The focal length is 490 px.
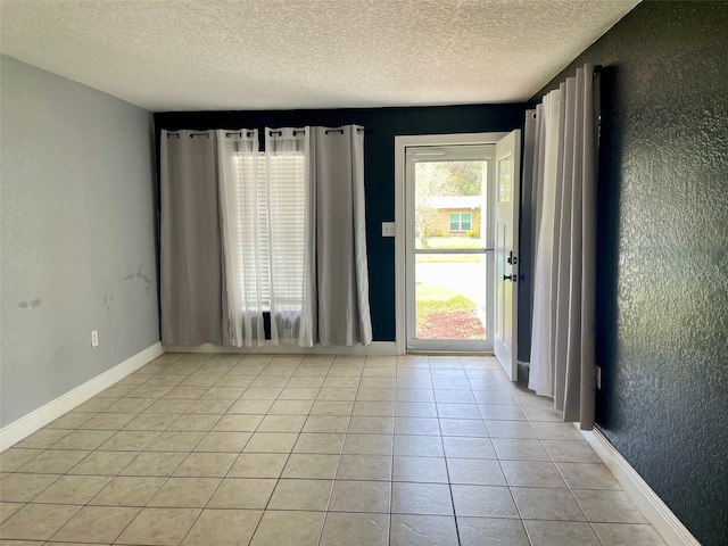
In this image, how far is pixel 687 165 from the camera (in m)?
1.82

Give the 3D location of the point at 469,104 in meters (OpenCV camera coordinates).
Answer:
(0.91, -1.47, 4.24)

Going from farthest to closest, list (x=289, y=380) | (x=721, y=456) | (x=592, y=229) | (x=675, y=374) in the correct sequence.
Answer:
(x=289, y=380) > (x=592, y=229) > (x=675, y=374) > (x=721, y=456)

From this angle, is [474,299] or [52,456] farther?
[474,299]

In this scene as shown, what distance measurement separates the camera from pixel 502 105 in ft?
13.9

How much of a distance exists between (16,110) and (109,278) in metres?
1.37

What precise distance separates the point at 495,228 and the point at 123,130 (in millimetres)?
3269

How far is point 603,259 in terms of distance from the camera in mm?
2537

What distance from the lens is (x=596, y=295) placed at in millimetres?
2596

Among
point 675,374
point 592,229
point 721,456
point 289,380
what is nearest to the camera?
point 721,456

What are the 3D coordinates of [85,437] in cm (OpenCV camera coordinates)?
(-168, 100, 295)

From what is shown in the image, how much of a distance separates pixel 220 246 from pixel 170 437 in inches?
78.0

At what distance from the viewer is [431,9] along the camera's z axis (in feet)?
7.30

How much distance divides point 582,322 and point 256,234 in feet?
9.58

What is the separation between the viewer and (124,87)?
3564 millimetres

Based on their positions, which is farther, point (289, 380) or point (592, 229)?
point (289, 380)

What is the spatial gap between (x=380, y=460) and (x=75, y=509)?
4.79ft

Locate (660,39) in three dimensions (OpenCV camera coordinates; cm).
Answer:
(122, -96, 200)

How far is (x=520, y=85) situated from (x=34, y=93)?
328 centimetres

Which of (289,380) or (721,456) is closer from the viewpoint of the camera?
(721,456)

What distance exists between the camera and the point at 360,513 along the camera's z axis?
84.9 inches

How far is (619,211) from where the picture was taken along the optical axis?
238 cm

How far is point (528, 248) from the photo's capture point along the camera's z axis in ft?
12.6
